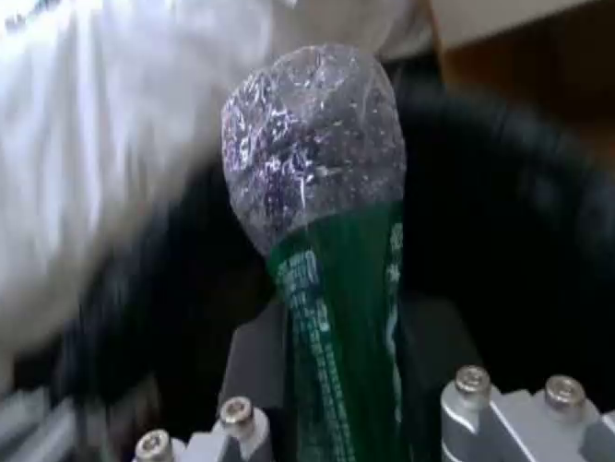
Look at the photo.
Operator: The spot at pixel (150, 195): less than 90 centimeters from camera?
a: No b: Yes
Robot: b: Yes
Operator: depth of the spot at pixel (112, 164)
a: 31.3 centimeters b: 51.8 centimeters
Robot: b: 51.8 centimeters
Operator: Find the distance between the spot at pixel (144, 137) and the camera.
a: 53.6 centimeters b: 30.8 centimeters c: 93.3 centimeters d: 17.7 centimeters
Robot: a: 53.6 centimeters
